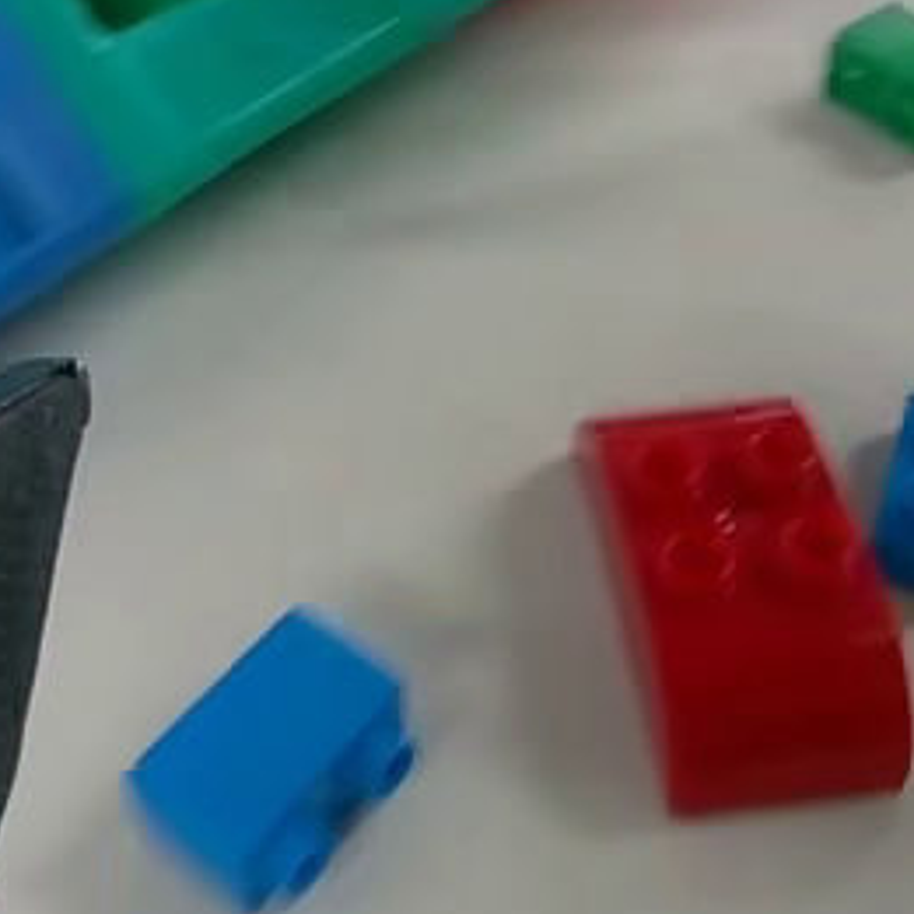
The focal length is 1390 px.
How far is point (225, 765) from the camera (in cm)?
16.8
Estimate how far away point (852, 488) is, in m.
0.214
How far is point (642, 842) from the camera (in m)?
0.172
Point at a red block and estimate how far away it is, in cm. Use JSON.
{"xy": [744, 597], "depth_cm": 18.0}
